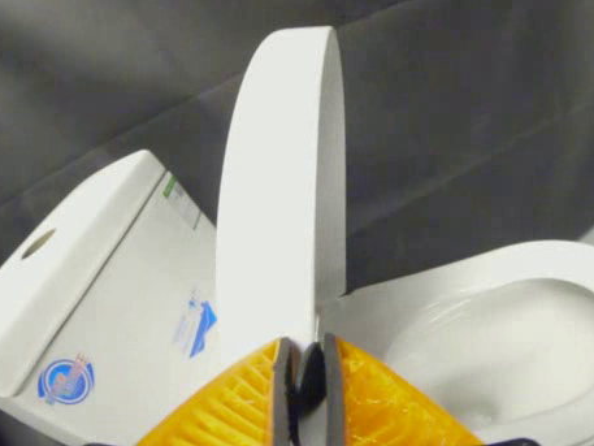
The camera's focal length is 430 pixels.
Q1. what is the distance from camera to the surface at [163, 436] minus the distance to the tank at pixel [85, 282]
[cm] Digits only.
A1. -22

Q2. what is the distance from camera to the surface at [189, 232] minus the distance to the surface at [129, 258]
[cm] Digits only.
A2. 10

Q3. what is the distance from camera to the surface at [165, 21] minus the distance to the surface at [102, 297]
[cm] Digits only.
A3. 21

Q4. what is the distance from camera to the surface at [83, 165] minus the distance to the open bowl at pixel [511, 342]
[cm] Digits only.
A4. 11

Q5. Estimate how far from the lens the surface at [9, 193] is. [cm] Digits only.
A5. 57

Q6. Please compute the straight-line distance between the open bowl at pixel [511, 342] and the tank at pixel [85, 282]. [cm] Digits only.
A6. 50

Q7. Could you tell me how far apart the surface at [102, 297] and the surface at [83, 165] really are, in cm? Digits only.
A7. 37

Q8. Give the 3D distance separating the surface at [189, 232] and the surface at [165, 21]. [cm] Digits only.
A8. 35

